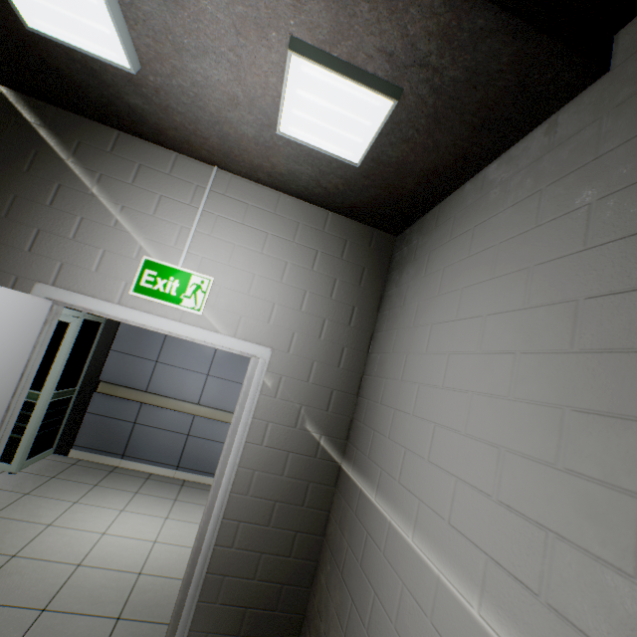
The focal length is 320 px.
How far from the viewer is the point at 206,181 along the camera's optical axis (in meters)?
2.35

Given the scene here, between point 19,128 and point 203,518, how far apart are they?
273 centimetres

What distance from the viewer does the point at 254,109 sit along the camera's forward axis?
1.73 meters

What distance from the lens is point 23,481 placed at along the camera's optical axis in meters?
3.73

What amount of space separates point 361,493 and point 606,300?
1.60m

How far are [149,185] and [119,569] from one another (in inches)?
128

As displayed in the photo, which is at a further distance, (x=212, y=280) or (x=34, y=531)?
(x=34, y=531)

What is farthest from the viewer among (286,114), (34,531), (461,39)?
(34,531)

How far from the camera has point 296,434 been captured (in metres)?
2.29

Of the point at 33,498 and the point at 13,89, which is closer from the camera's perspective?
the point at 13,89

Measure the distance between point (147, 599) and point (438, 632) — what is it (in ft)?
8.56

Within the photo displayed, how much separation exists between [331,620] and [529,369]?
5.97ft

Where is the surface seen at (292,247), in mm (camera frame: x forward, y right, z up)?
(2443, -202, 546)

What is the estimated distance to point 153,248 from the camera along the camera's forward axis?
2.21 m

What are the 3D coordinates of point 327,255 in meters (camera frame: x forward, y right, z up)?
(2.50, 0.07, 0.50)

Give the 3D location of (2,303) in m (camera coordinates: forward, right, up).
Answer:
(1.71, -1.69, 0.08)

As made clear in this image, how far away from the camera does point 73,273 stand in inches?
82.1

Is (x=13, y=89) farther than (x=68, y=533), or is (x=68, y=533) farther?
(x=68, y=533)

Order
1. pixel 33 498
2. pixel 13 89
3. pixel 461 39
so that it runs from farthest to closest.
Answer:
pixel 33 498
pixel 13 89
pixel 461 39

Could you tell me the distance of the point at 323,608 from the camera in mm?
1938

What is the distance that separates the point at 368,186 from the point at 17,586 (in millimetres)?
3861

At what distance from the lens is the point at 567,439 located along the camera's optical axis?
0.88 meters

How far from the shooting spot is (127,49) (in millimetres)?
1510
